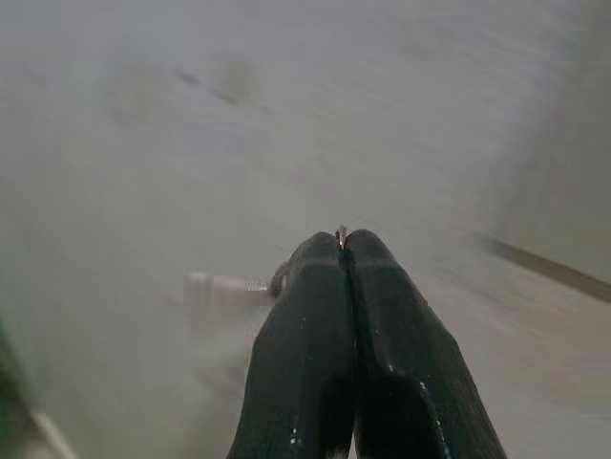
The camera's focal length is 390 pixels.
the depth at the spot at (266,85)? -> about 226 mm
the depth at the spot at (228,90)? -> about 247 mm
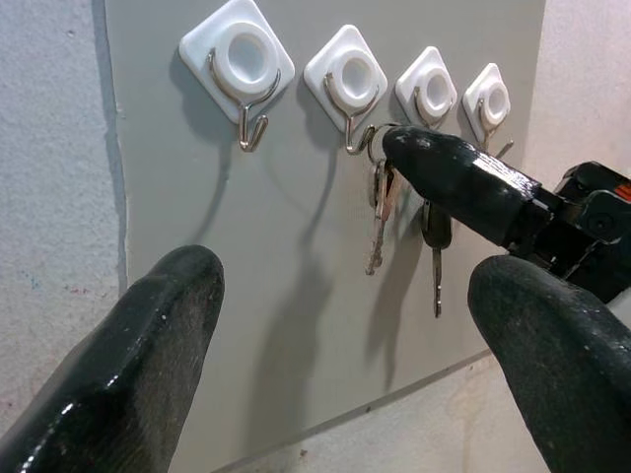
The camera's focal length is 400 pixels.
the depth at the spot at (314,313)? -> about 230 mm
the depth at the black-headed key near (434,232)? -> about 243 mm
